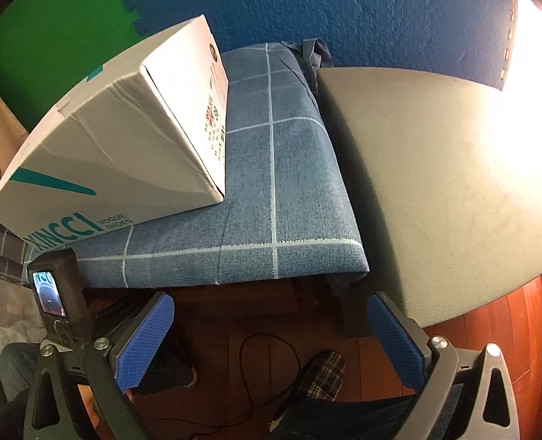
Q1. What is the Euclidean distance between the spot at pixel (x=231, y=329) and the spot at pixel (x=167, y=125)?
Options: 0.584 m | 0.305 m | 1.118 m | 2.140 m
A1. 0.584 m

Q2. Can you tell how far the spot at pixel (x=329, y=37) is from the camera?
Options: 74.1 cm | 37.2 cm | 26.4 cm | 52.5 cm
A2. 37.2 cm

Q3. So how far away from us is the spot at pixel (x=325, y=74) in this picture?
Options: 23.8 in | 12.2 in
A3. 12.2 in

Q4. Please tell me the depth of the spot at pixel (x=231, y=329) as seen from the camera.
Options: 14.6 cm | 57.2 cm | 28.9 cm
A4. 57.2 cm

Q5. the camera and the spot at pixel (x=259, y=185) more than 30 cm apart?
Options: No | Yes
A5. No

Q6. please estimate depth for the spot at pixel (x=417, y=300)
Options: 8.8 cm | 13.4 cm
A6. 13.4 cm

